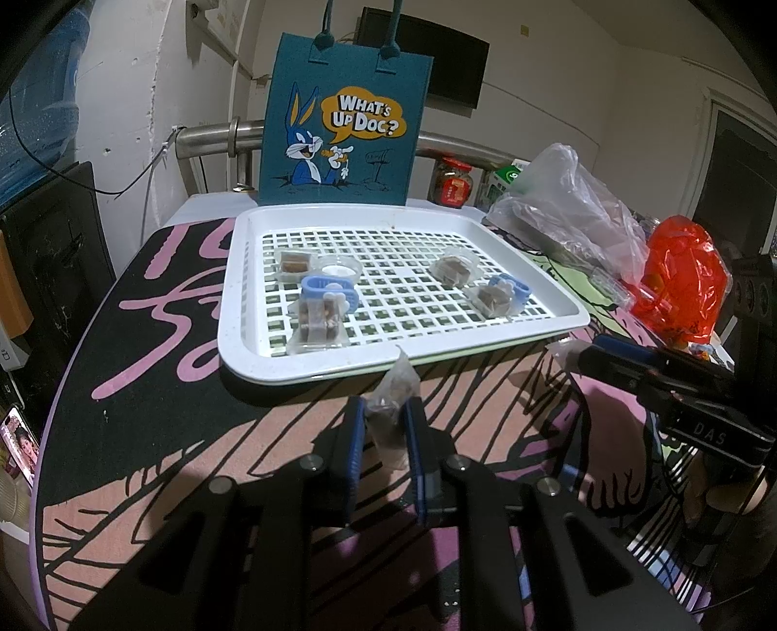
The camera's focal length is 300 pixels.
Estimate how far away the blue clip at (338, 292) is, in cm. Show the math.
Real size ≈ 4.4 cm
Opposite edges: (302, 279), (359, 300)
Size in pixels = √((359 - 302)² + (300 - 279)²) = 61 px
Distance = focal length · real size / size in pixels = 300 · 4.4 / 61 = 21.6 cm
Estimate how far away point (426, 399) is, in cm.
18.4
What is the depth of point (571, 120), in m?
1.53
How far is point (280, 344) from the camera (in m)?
0.19
